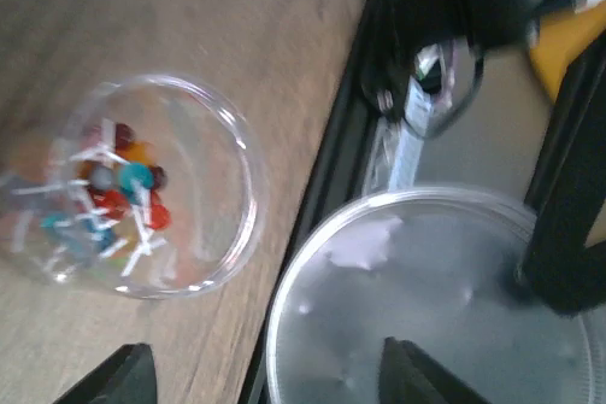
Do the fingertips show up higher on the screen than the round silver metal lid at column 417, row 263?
no
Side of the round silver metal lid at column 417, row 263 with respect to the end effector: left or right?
right
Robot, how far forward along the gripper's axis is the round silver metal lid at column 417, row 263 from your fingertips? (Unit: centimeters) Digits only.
3.4
